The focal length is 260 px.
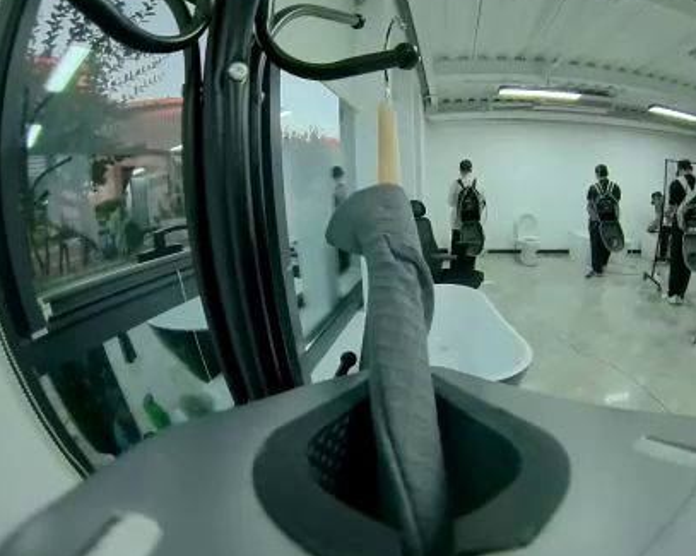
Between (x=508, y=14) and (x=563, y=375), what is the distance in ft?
9.851

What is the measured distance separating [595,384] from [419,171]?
279.2cm

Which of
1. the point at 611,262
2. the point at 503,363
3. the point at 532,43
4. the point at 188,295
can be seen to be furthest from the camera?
the point at 611,262

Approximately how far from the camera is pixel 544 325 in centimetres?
188.4

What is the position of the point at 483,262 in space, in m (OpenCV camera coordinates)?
(2.113, -0.211, 3.682)

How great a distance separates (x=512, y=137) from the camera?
3.162m

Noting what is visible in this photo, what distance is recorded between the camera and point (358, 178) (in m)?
1.506

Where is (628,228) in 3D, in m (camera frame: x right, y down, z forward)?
(4.813, -0.730, 2.801)

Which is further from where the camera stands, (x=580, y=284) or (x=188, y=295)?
(x=580, y=284)

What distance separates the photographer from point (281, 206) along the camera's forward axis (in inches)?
34.39

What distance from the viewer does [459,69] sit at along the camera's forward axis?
225.3cm

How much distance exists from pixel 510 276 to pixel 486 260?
76.5 cm

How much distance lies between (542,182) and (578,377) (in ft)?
11.089

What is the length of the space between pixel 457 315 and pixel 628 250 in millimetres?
4435

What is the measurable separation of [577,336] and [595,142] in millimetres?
3546

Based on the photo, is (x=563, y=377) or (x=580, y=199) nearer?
(x=563, y=377)

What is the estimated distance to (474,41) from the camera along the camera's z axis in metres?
1.796

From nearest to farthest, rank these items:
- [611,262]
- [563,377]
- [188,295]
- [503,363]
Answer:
[188,295], [503,363], [563,377], [611,262]

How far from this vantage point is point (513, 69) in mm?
2001

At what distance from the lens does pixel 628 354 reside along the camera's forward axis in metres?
1.227

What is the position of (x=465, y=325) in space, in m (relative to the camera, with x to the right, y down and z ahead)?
(0.755, 0.330, 1.561)

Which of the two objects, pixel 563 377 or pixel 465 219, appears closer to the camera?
pixel 563 377

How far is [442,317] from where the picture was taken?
63.99 inches
